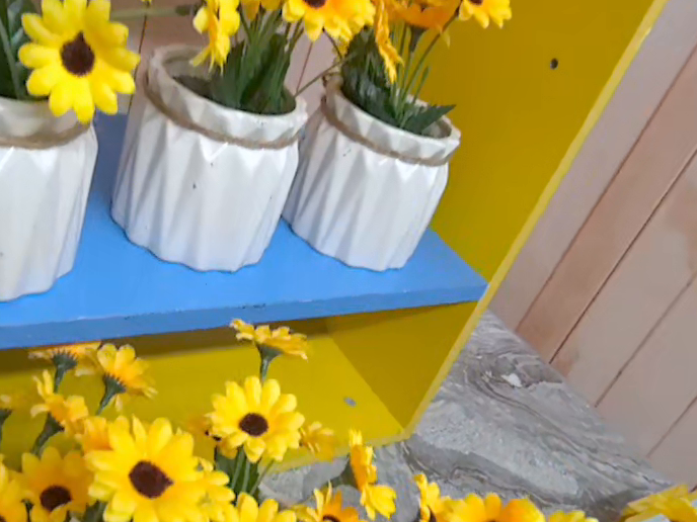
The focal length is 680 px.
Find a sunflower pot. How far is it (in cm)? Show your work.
Location: (205, 180)
Opposite edges: (125, 138), (287, 194)
Size in pixels = √((287 − 125)² + (194 − 138)²) = 171 px
Real size ≈ 8.3 cm
Distance = focal length × real size / size in pixels = 680 × 8.3 / 171 = 33.0 cm
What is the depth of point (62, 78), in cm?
22.5
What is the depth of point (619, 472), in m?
0.59
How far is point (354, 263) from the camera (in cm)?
40.1
